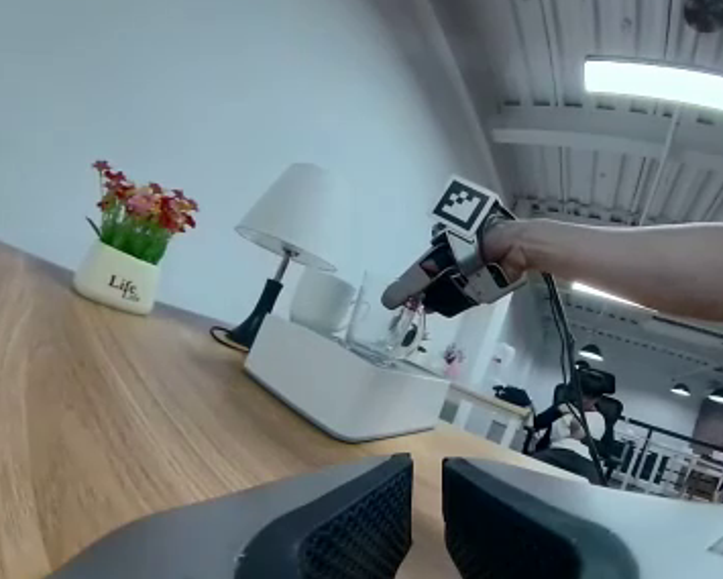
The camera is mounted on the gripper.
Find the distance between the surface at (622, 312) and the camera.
approx. 133.5 in

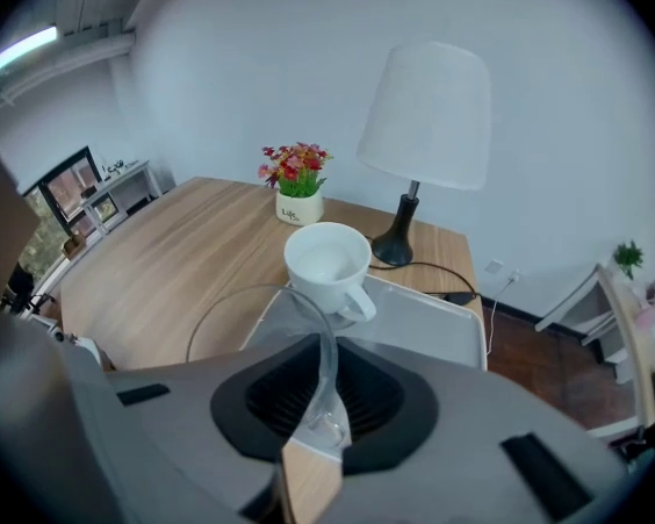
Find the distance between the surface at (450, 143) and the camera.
approx. 5.4 in

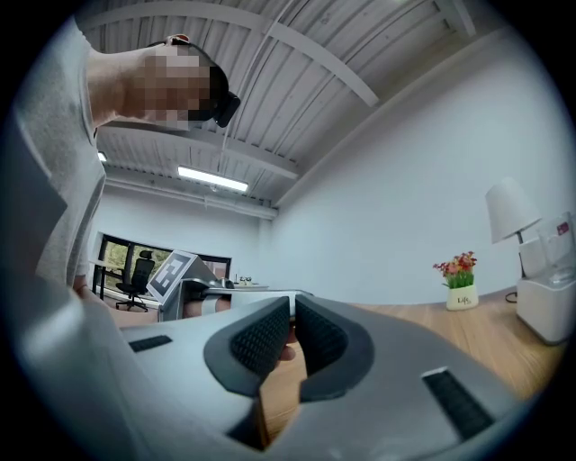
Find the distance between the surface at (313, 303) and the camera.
approx. 3.4 in

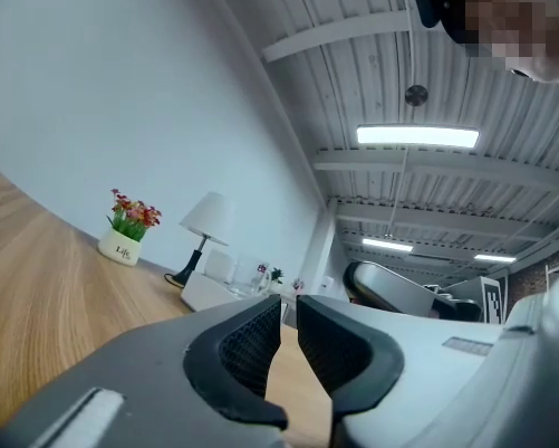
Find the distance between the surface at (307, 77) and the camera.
approx. 59.5 in

